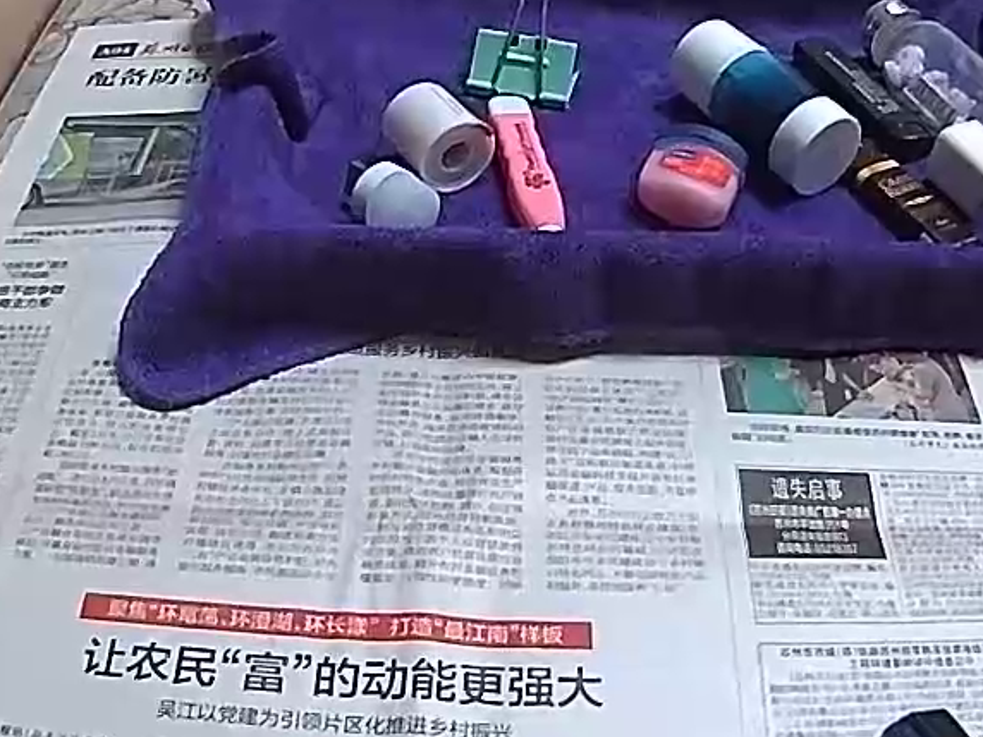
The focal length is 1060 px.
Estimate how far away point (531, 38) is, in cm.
40.5
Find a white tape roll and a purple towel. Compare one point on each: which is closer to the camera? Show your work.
White tape roll: pixel (430, 126), depth ≈ 35.7 cm
Purple towel: pixel (268, 282), depth ≈ 31.5 cm
Compare the depths: 31.5 < 35.7
Answer: purple towel
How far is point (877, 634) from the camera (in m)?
0.266
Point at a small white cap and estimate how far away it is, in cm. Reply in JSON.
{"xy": [812, 141], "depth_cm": 35.1}
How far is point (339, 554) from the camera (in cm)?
28.4
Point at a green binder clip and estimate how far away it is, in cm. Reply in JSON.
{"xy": [526, 64], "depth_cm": 40.6}
